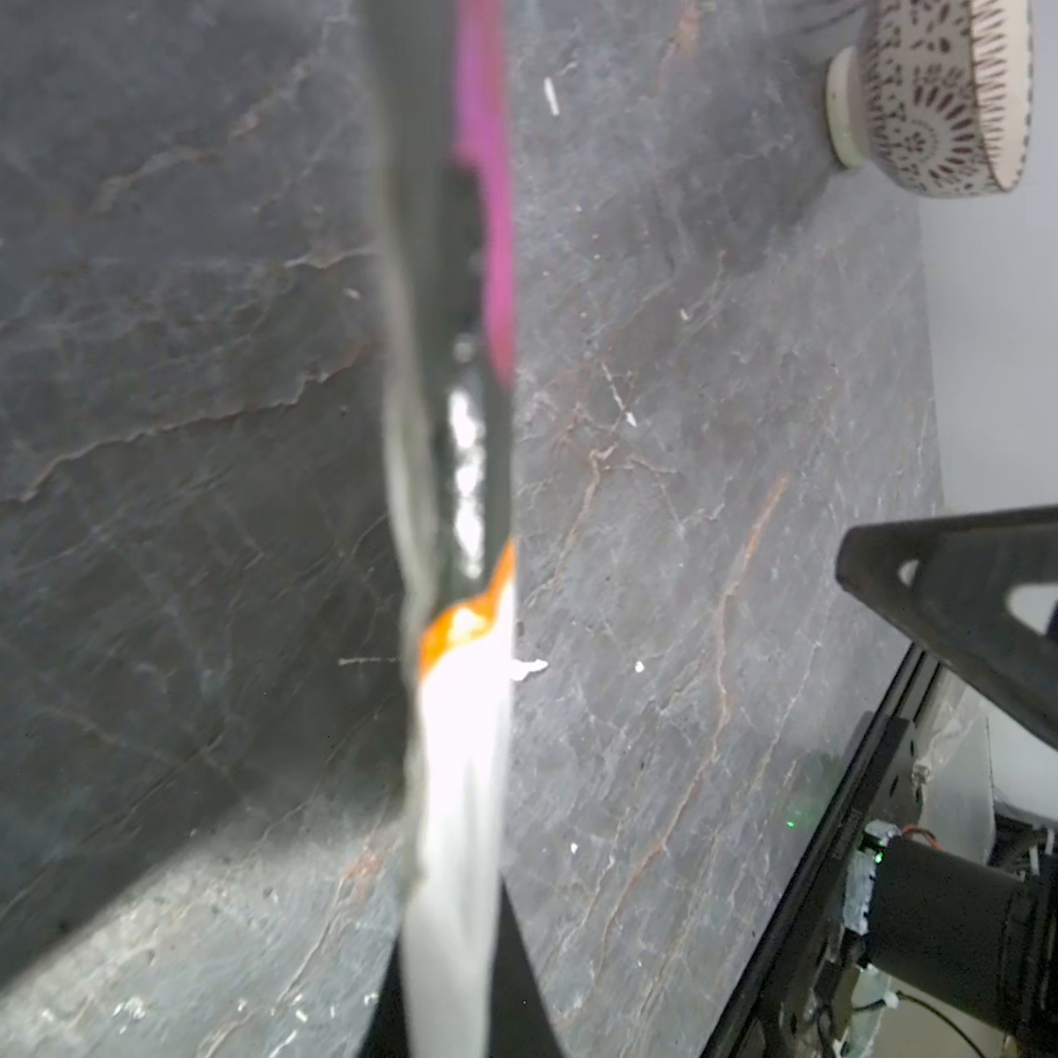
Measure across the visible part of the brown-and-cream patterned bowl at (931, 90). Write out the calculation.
Actual size: about 10.2 cm
Edge pixels: (826, 98), (1031, 98)
Size in pixels = 1031 - 826 = 205 px
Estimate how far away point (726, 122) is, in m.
0.23
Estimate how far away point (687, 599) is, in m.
0.22
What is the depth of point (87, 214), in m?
0.10
